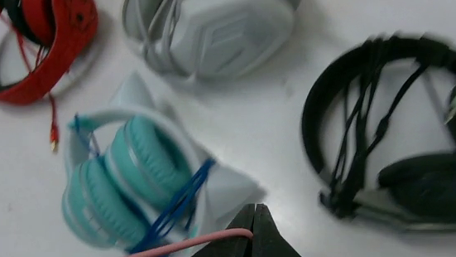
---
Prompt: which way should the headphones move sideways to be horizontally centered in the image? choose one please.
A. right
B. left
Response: B

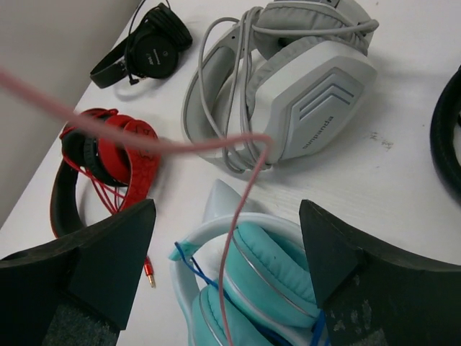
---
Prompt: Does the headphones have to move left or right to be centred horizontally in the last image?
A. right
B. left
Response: A

